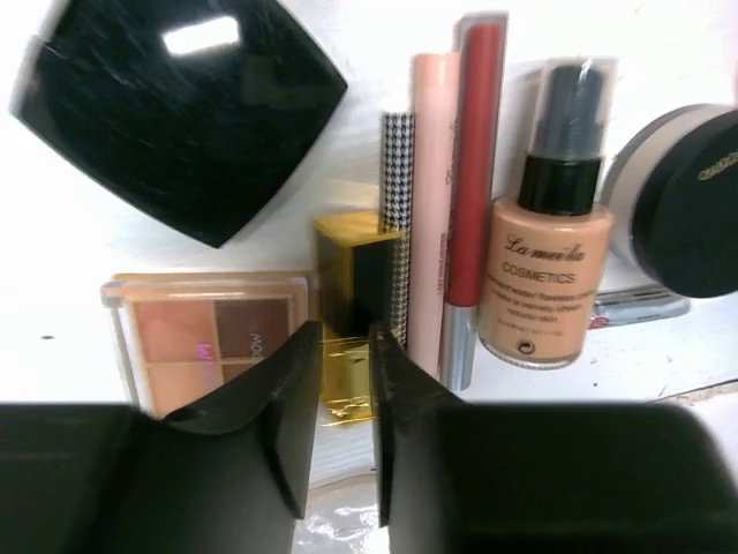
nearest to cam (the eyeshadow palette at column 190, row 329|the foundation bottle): The foundation bottle
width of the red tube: 1 cm
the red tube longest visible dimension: 9 cm
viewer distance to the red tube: 13 cm
